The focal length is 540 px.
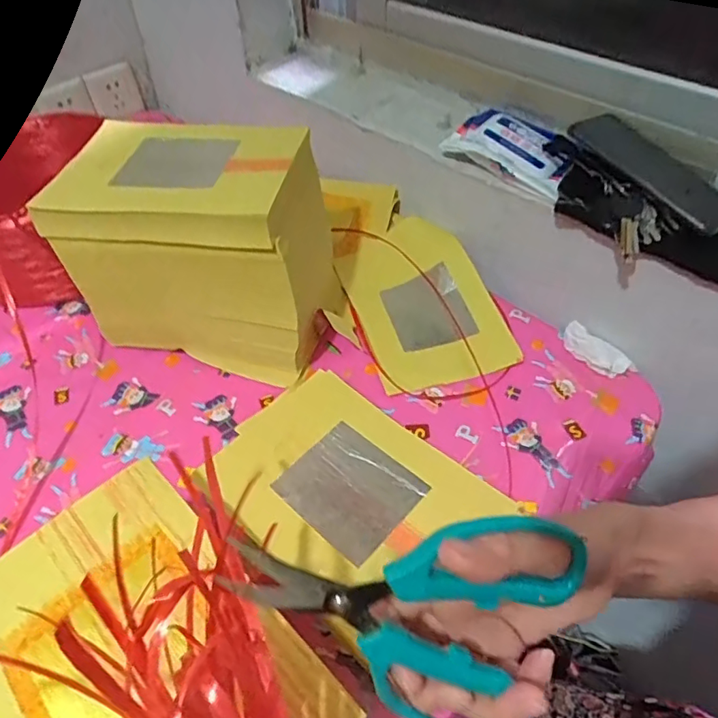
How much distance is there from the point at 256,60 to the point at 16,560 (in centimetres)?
75.7

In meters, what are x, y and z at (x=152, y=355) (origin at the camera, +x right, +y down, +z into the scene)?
(-0.235, -0.003, 0.620)

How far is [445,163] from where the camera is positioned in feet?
2.062

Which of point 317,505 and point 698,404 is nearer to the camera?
point 317,505

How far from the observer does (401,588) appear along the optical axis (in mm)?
222

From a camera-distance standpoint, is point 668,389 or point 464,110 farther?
point 464,110

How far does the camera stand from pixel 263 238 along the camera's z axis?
476 millimetres

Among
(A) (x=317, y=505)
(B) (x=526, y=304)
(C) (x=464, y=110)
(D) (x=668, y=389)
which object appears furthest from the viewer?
(C) (x=464, y=110)

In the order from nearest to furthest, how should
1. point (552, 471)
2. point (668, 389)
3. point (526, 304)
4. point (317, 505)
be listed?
point (317, 505)
point (552, 471)
point (668, 389)
point (526, 304)

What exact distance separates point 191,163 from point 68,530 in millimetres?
429

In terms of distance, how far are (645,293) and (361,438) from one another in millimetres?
309

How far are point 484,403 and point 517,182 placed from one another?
0.238 m

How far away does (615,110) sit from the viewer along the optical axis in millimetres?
560

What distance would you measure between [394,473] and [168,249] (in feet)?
0.938

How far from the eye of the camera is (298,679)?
316 millimetres

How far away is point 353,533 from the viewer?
436 millimetres

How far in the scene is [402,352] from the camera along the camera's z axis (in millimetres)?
609

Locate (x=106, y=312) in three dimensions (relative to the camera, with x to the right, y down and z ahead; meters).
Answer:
(-0.263, -0.049, 0.567)

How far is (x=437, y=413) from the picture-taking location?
0.556 meters

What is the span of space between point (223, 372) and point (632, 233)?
431 millimetres

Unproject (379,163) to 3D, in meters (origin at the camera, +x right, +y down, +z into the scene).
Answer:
(0.027, -0.258, 0.719)

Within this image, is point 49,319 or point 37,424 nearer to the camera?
point 37,424

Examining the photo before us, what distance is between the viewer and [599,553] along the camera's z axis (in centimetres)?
26.1
